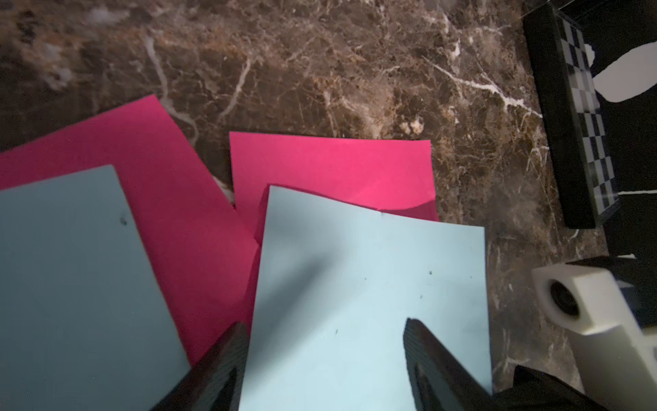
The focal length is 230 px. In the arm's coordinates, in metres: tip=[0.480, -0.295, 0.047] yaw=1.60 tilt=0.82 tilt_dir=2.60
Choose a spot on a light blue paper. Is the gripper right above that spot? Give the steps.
Light blue paper: pixel (359, 269)
Where the gripper would land: (301, 316)
Offset right in the image ≈ 0.037 m
Offset up in the image ≈ 0.020 m
Image right, in the arm's axes = (cos(yaw), sin(yaw)) = (cos(1.60), sin(1.60)) = (-0.029, 1.000)
Image up, in the arm's axes = (-sin(yaw), cos(yaw)) = (-1.000, -0.029)
Move = offset right * image right + offset up * image up = 0.037 * (-0.029, 1.000) + 0.020 * (-1.000, -0.029) = (-0.021, 0.036) m
Target = tip + move = (0.480, -0.295) + (-0.021, 0.036) = (0.459, -0.259) m
Distance to move = sqrt((-0.021)^2 + 0.036^2) = 0.042 m
Lined up (within 0.02 m)? 0.042 >= 0.02, so no
